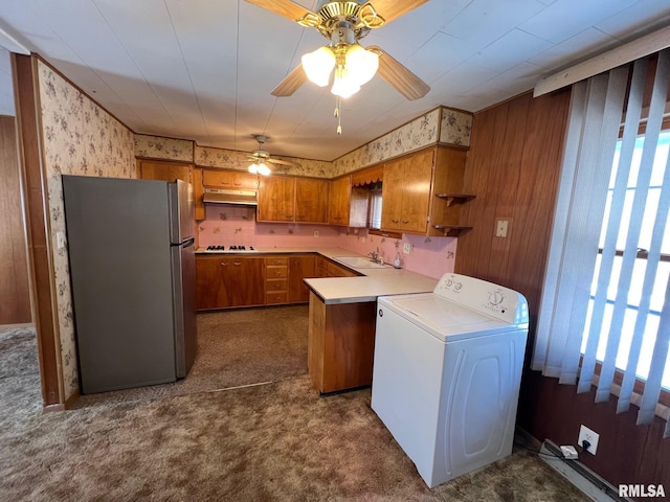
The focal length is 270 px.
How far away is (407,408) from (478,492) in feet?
1.68

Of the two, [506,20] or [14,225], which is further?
[14,225]

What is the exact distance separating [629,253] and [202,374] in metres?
3.02

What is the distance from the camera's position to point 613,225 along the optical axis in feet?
4.57

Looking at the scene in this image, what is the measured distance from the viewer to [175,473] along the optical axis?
1508mm

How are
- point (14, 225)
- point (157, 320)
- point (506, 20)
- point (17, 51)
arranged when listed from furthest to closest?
point (14, 225)
point (157, 320)
point (17, 51)
point (506, 20)

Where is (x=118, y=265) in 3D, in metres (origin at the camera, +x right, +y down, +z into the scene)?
(-1.65, 0.11, 2.10)

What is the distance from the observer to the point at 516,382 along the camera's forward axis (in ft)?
5.29

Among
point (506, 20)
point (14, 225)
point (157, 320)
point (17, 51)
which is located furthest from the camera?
point (14, 225)

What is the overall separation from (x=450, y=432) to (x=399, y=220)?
1802 millimetres

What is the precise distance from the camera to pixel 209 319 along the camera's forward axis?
368cm

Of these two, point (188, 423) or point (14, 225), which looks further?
point (14, 225)

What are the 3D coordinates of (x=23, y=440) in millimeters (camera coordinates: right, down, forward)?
(-1915, 1169, 1689)

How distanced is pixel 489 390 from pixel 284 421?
133 centimetres

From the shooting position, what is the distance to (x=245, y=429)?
72.1 inches

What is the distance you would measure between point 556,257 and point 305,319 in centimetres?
294

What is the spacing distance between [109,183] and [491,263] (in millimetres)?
2929

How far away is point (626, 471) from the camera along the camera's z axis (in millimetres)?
1380

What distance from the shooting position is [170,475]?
1.50 metres

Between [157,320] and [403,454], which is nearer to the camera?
[403,454]

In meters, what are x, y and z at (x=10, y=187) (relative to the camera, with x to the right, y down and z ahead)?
(-3.70, -0.72, 3.13)

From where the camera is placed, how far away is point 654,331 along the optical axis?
1297 mm

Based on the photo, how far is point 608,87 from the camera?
1.42m
